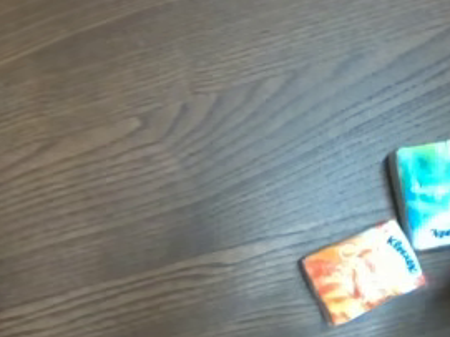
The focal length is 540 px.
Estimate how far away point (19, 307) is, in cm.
42.7
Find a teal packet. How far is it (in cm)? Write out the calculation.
Pixel: (439, 216)
Endpoints: (427, 145), (446, 244)
Span in pixels = sqrt((446 - 427)^2 + (244 - 145)^2) = 101 px
Actual span: about 7.1 cm
Distance from the camera = focal length * actual span / span in pixels = 540 * 7.1 / 101 = 38.0 cm
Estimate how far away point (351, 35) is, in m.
0.437
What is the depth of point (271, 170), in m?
0.425
